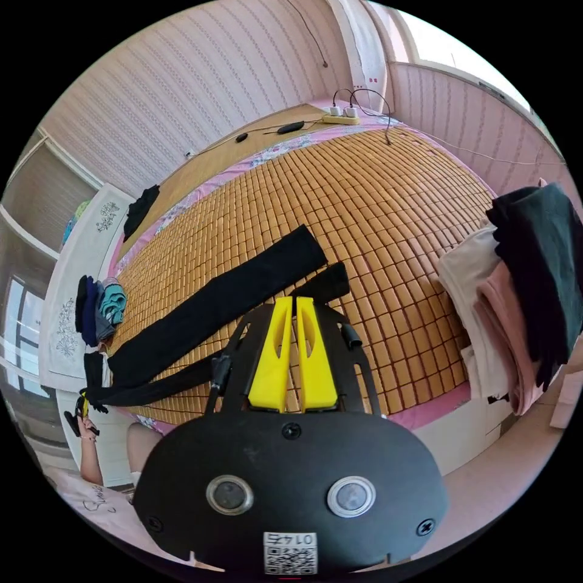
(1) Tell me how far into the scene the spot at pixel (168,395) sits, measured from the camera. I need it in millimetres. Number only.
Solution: 368
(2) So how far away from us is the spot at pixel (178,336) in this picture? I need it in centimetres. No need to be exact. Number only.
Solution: 41
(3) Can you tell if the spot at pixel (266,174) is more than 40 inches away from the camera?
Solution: no
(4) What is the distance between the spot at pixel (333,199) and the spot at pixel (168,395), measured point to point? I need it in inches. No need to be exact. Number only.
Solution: 28
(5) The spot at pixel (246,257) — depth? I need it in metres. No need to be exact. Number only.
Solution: 0.42
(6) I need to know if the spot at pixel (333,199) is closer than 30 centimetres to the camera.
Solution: no
